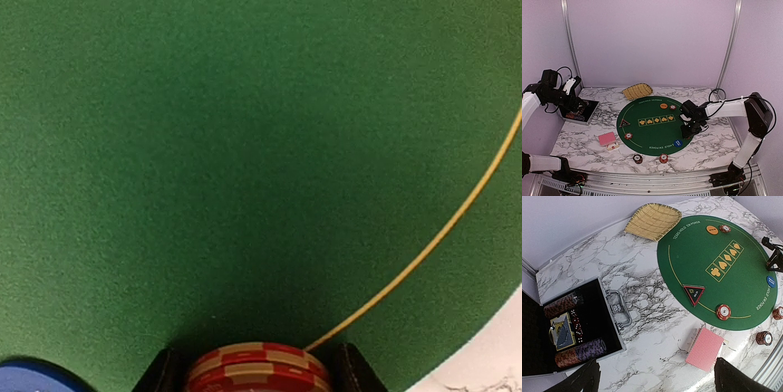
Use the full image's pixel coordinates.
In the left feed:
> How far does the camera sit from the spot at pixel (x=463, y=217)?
0.088 meters
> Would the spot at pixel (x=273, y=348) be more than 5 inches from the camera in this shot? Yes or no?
no
